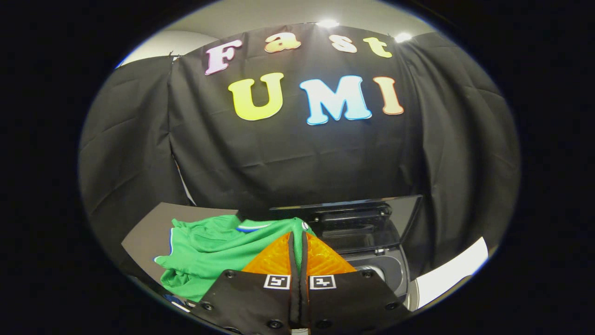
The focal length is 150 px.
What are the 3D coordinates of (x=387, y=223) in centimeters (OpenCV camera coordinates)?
(21.2, 14.0, 31.3)

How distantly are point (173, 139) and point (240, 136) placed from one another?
0.48 m

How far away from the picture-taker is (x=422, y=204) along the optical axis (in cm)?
76.8

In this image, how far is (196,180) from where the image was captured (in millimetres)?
852

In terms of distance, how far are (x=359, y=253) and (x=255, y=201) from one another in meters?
0.78

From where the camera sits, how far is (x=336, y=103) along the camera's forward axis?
0.74m

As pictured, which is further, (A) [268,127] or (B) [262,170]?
(B) [262,170]

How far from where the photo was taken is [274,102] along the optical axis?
2.517 ft

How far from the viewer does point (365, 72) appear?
0.65 m

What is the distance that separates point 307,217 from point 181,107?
3.453ft

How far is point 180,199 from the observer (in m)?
0.78

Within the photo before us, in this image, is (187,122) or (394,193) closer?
(187,122)

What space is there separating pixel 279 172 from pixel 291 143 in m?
0.21

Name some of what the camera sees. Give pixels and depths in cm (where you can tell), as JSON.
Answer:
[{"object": "green garment", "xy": [209, 253]}, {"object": "small dark top-loading washing machine", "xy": [386, 270], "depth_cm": 31.6}, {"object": "black cloth wall", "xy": [297, 158], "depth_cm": 86.5}, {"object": "dark worktop", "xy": [148, 232]}]

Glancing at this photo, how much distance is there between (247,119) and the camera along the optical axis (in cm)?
80.2

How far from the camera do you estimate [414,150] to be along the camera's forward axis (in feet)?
2.53

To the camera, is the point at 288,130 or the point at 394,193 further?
the point at 394,193

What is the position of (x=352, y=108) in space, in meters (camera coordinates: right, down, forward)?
(0.281, -0.419, 0.740)
